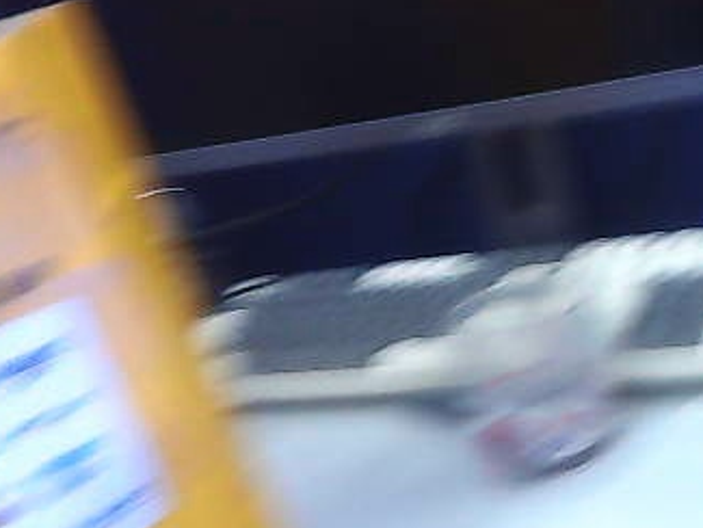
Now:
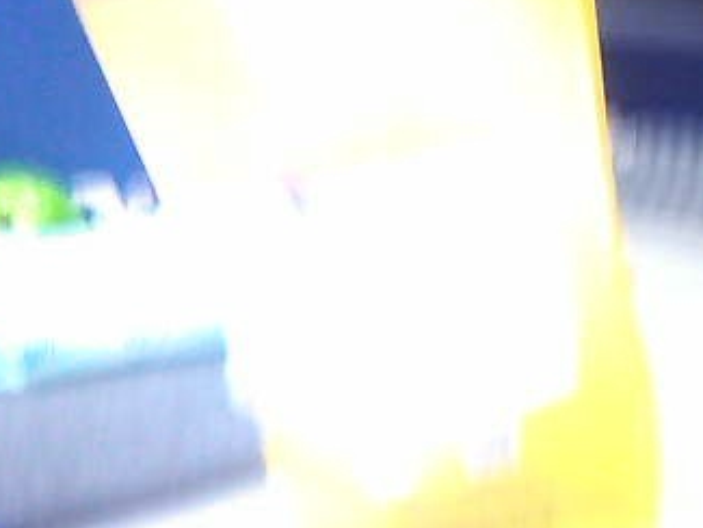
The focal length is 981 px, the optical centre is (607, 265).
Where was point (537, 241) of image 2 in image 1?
[81, 378]
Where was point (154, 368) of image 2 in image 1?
out of view
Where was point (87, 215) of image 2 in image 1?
out of view
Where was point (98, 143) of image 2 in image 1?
out of view
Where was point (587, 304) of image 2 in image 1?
[160, 432]
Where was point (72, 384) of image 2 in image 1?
out of view
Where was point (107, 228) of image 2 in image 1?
out of view
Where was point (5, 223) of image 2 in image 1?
out of view
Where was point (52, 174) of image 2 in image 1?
out of view
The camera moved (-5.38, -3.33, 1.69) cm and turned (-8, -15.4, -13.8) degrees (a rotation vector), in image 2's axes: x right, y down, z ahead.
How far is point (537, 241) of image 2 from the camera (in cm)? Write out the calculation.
Match in image 1: (81, 378)
Lens distortion: small
Without the rotation = (81, 378) rotated by (8, 15.4, 13.8) degrees = (387, 150)
Disparity in x = 387 − 537 = -150 px
Pixels from centre = 387 − 607 = -220 px
Depth = (focal length × move right − pixels from centre × move ahead) / disparity = (981 × (-5.38) − (-220) × 1.69) / (-150) = (-5277.78 − (-371.8)) / (-150) = -4905.98 / (-150) = 32.7 cm
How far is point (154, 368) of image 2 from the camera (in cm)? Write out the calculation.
Match in image 1: out of view, so can't triangulate
Depth by eye ≈ 57.8 cm
